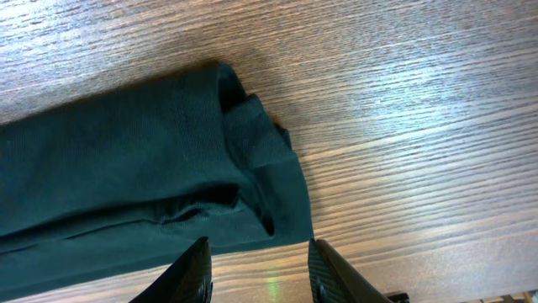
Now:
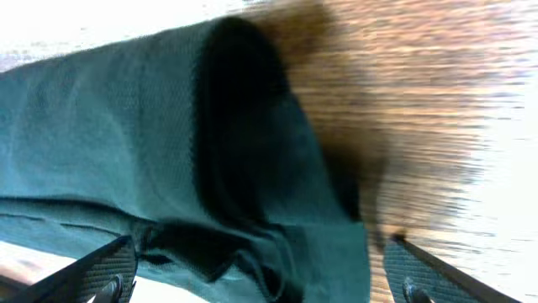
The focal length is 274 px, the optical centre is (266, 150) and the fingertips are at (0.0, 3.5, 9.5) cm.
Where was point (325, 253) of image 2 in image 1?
[281, 184]
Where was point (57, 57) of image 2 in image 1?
[78, 99]
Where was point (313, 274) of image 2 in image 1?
[276, 203]
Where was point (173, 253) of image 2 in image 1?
[202, 203]
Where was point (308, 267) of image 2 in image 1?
[272, 198]
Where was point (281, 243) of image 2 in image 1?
[256, 184]
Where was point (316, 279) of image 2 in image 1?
[279, 206]
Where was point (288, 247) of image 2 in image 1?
[260, 186]
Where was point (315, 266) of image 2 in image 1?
[277, 195]
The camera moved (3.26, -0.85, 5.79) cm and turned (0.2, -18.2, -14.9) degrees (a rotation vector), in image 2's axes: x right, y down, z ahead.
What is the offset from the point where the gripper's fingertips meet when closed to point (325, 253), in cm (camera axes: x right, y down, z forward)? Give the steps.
In image 1: (281, 184)
Lens distortion: small
Corrected for the turn = (281, 184) rotated by (-0.2, 18.2, 14.9) degrees = (362, 202)
Disparity in y = 202 - 253 = -51 px
Pixels from centre = 202 - 150 = 52 px
Depth = (focal length * move down - pixels from centre * move ahead) / disparity = (274 * (-0.85) - 52 * 5.79) / (-51) = (-232.9 - 301.08) / (-51) = -533.98 / (-51) = 10.5 cm
Right of the camera = (x - centre x) * depth / focal length = (325 - 266) * 10.5 / 274 = 2.3 cm
Down from the camera = (y - centre y) * depth / focal length = (253 - 150) * 10.5 / 274 = 3.9 cm
From the fingertips = (right, down, depth) - fingertips = (2.3, 3.9, 10.5) - (0.0, 3.5, 9.5) = (2.3, 0.4, 1.0) cm
Between the fingers? maybe
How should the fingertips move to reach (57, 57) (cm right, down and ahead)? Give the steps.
In image 1: (78, 99)
Lens distortion: small
Corrected for the turn = (78, 99) rotated by (-0.2, 18.2, 14.9) degrees = (201, 77)
Disparity in x = 201 - 57 = 144 px
Pixels from centre = 201 - 266 = -65 px
Depth = (focal length * move right - pixels from centre * move ahead) / disparity = (274 * 3.26 - (-65) * 5.79) / 144 = (893.24 - (-376.35)) / 144 = 1269.59 / 144 = 8.8 cm
Right of the camera = (x - centre x) * depth / focal length = (57 - 266) * 8.8 / 274 = -6.7 cm
Down from the camera = (y - centre y) * depth / focal length = (57 - 150) * 8.8 / 274 = -3.0 cm
From the fingertips = (right, down, depth) - fingertips = (-6.7, -3.0, 8.8) - (0.0, 3.5, 9.5) = (-6.7, -6.5, -0.7) cm
Between the fingers? no
